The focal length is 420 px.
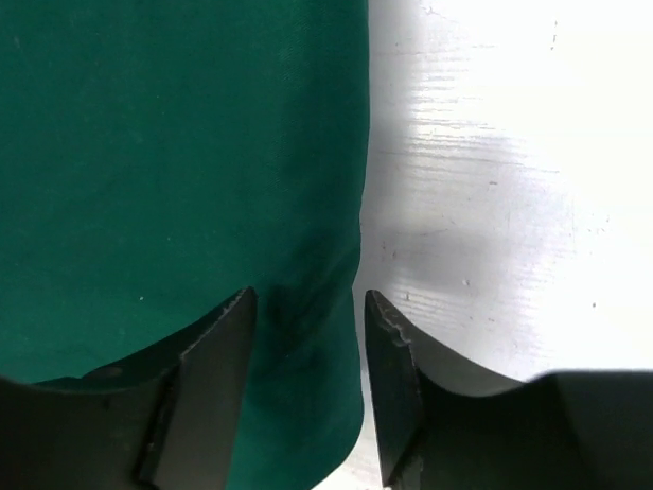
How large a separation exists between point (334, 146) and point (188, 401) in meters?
0.109

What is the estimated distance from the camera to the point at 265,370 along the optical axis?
6.44 inches

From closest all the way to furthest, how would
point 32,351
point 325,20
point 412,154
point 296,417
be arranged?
1. point 325,20
2. point 296,417
3. point 412,154
4. point 32,351

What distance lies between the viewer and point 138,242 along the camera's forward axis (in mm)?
198

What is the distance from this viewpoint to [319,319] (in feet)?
0.540

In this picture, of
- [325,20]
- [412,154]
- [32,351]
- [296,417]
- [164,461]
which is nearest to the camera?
[164,461]

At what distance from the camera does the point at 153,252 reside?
0.643 feet

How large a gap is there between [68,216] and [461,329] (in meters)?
0.204

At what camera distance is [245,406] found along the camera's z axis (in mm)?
165

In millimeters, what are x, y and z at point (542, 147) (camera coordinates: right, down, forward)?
(91, -41, 175)

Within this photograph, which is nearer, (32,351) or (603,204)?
(603,204)

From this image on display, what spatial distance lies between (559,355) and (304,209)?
0.136m

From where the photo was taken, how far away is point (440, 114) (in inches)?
7.31

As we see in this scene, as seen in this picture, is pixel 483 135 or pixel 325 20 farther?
pixel 483 135

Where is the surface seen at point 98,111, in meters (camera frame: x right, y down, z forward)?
(-0.107, -0.062, 0.194)

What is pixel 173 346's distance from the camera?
90 mm

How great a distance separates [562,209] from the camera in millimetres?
177

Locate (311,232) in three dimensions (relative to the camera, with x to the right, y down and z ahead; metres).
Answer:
(-0.006, -0.005, 0.162)

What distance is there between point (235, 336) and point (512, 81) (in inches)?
5.94

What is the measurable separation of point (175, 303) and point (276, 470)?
86 millimetres

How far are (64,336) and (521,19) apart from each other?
263 mm

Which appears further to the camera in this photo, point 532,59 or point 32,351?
point 32,351

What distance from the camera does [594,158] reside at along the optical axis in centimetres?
16.9
